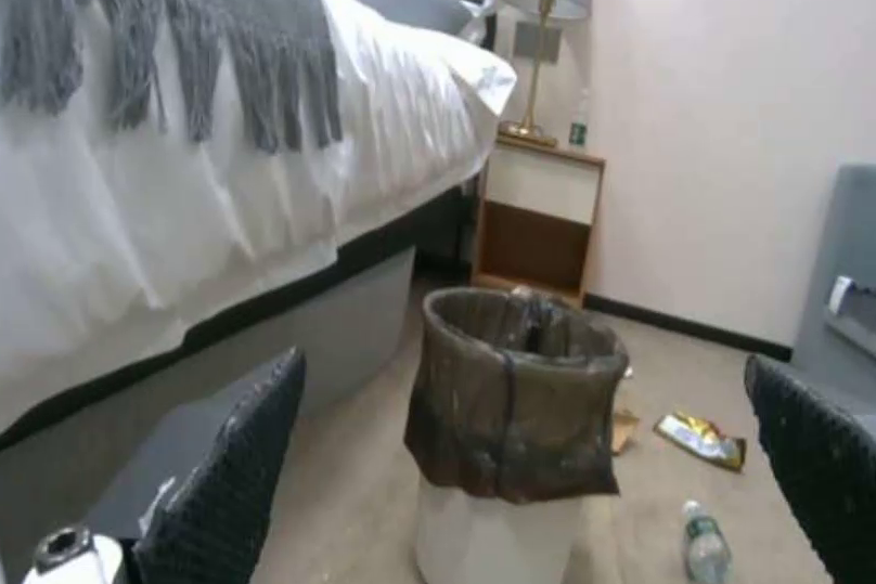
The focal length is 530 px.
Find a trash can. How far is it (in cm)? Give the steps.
Position in the image: (507, 428)
Endpoints: (409, 450), (611, 465)
Size in the image = √((611 − 409)² + (465 − 450)²) = 203 px
Actual size ≈ 22.1 cm
Distance = focal length × actual size ÷ size in the image = 530 × 22.1 ÷ 203 = 57.7 cm
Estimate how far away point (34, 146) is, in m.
0.317
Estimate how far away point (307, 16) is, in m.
0.616
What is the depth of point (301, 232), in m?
0.658
